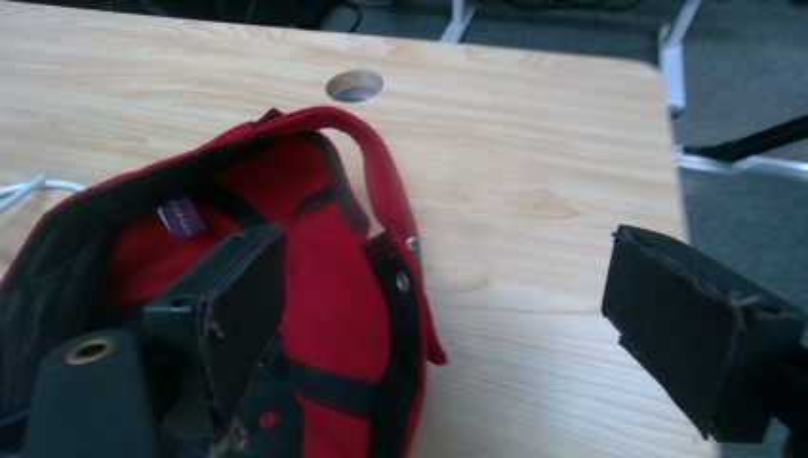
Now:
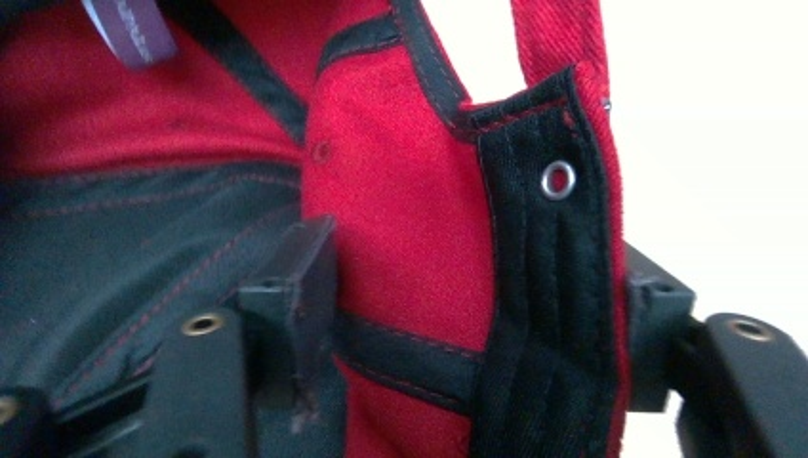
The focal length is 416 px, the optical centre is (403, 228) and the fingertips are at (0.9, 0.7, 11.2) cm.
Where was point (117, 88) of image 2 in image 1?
[175, 250]
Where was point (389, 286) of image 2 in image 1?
[328, 346]
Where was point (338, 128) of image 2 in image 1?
[302, 255]
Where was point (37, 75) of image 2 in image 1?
[131, 250]
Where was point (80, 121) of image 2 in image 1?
[154, 271]
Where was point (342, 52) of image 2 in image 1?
[304, 210]
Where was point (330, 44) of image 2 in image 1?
[299, 206]
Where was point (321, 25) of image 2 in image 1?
[294, 196]
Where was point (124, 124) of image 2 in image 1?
[179, 270]
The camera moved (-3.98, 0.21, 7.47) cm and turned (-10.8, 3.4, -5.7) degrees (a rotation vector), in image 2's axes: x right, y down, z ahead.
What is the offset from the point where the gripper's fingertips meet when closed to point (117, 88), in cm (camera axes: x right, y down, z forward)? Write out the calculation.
Match in image 1: (175, 250)
Lens distortion: small
Corrected for the turn = (175, 250) rotated by (10.8, -3.4, 5.7) degrees = (141, 145)
Disparity in y = 145 - 88 = 57 px
Pixels from centre = 145 - 228 = -83 px
Depth = (focal length * move down - pixels from centre * move ahead) / disparity = (416 * 0.21 - (-83) * 7.47) / 57 = (87.36 - (-620.01)) / 57 = 707.37 / 57 = 12.4 cm
Right of the camera = (x - centre x) * depth / focal length = (117 - 403) * 12.4 / 416 = -8.5 cm
Down from the camera = (y - centre y) * depth / focal length = (88 - 228) * 12.4 / 416 = -4.2 cm
Offset = (right, down, depth) - fingertips = (-8.5, -4.2, 12.4) - (0.9, 0.7, 11.2) = (-9.4, -4.9, 1.2) cm
Between the fingers? no
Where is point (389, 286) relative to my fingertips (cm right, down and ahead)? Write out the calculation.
Match in image 1: (328, 346)
Lens distortion: small
Corrected for the turn = (328, 346) rotated by (10.8, -3.4, 5.7) degrees = (298, 257)
Disparity in x = 298 - 389 = -91 px
Pixels from centre = 298 - 403 = -105 px
Depth = (focal length * move right - pixels from centre * move ahead) / disparity = (416 * (-3.98) - (-105) * 7.47) / (-91) = (-1655.68 - (-784.35)) / (-91) = -871.33 / (-91) = 9.6 cm
Right of the camera = (x - centre x) * depth / focal length = (389 - 403) * 9.6 / 416 = -0.3 cm
Down from the camera = (y - centre y) * depth / focal length = (286 - 228) * 9.6 / 416 = 1.3 cm
Offset = (right, down, depth) - fingertips = (-0.3, 1.3, 9.6) - (0.9, 0.7, 11.2) = (-1.2, 0.6, -1.6) cm
Between the fingers? yes
